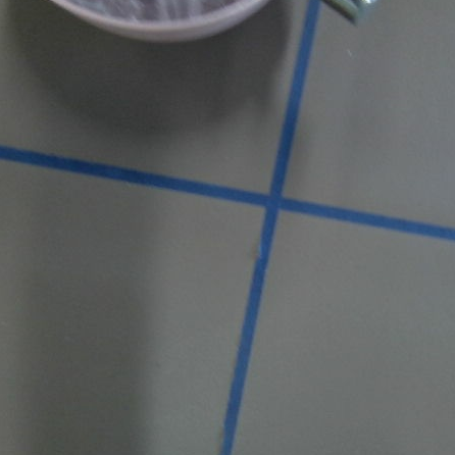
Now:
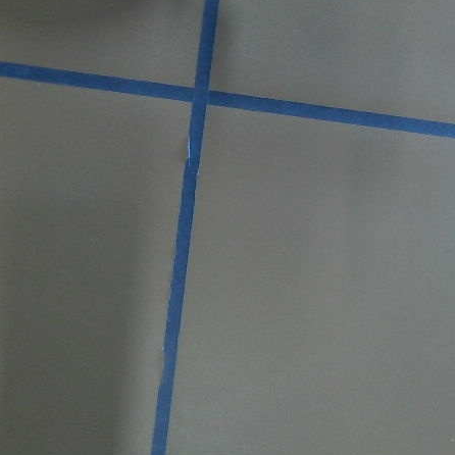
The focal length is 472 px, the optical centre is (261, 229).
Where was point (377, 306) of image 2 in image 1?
[401, 365]
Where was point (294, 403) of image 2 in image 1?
[319, 454]
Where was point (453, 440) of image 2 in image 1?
out of view
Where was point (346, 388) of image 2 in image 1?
[368, 441]
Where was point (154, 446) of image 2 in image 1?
out of view
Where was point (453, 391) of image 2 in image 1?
out of view
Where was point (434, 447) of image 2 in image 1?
out of view
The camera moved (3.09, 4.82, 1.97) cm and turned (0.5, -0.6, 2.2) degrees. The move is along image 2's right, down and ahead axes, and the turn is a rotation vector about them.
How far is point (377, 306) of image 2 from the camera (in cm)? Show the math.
Same point in image 1: (401, 365)
Lens distortion: small
With the camera's turn undone = (401, 365) rotated by (-0.5, 0.6, -2.2) degrees = (412, 364)
Shift in y = 364 − 306 = 58 px
Pixels from centre = 364 − 229 = 135 px
Depth = (focal length × move down − pixels from centre × move ahead) ÷ shift = (472 × 4.82 − 135 × 1.97) ÷ 58 = (2275.04 − 265.95) ÷ 58 = 2009.09 ÷ 58 = 34.6 cm
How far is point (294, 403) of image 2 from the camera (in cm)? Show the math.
Same point in image 1: (319, 454)
Lens distortion: small
With the camera's turn undone = (319, 454) rotated by (-0.5, 0.6, -2.2) degrees = (333, 457)
Shift in y = 457 − 403 = 54 px
Pixels from centre = 457 − 229 = 228 px
Depth = (focal length × move down − pixels from centre × move ahead) ÷ shift = (472 × 4.82 − 228 × 1.97) ÷ 54 = (2275.04 − 449.16) ÷ 54 = 1825.88 ÷ 54 = 33.8 cm
